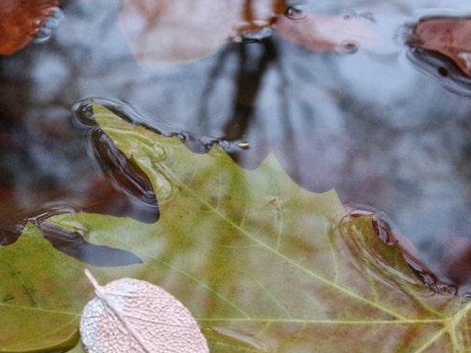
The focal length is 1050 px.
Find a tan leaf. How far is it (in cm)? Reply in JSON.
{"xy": [188, 16], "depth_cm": 40.3}
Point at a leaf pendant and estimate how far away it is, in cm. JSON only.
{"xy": [148, 347], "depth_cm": 27.9}
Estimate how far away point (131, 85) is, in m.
0.380
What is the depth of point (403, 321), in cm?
29.4
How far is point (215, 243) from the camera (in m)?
0.303
